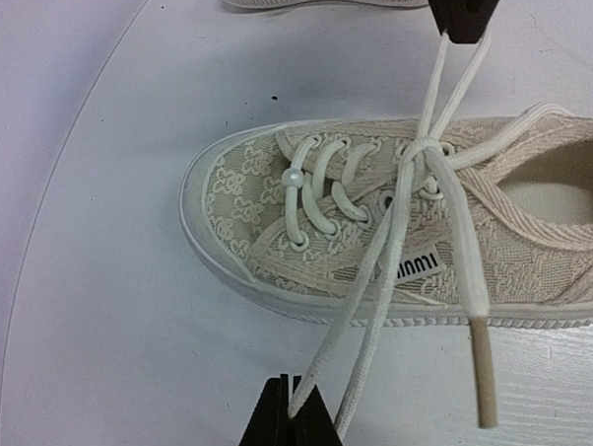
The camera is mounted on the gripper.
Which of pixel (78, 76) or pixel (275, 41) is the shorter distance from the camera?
pixel (275, 41)
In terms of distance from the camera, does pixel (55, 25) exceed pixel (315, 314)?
yes
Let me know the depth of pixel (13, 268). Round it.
about 39 centimetres
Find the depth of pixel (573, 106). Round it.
about 14 centimetres
